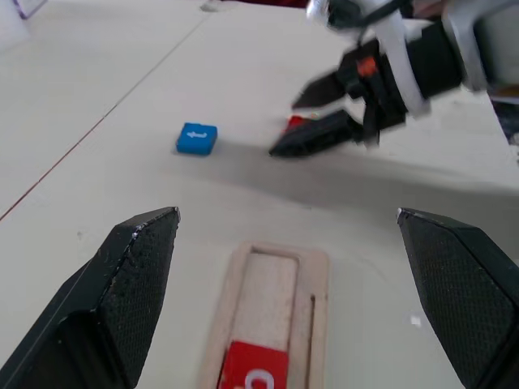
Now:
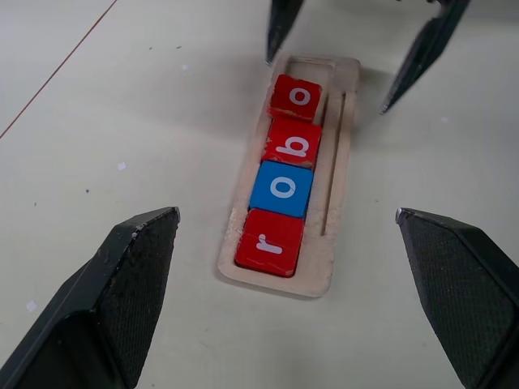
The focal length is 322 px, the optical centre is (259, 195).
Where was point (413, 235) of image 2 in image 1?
on the gripper
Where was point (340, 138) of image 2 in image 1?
[307, 360]
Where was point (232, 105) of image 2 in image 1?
[175, 316]
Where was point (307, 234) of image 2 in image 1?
out of view
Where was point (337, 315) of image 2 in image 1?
out of view
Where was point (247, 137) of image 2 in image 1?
[193, 364]
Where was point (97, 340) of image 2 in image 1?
on the gripper
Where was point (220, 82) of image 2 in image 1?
hidden
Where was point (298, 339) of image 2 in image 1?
out of view
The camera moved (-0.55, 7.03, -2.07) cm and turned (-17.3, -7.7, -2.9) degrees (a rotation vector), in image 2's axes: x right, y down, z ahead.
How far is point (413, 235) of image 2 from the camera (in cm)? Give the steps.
In image 1: it moves with the camera, so can't triangulate
Estimated depth ≈ 9.2 cm
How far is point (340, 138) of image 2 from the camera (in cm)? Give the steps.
In image 1: (307, 360)
Lens distortion: small
With the camera's turn undone = (307, 360) rotated by (17.3, 7.7, 2.9) degrees = (340, 256)
Parallax in y = 256 - 138 = 118 px
Pixels from centre = 256 - 195 = 61 px
Depth = (focal length × move down - pixels from centre × move ahead) / parallax = (322 × 7.03 - 61 × (-2.07)) / 118 = (2263.66 - (-126.27)) / 118 = 2389.93 / 118 = 20.3 cm
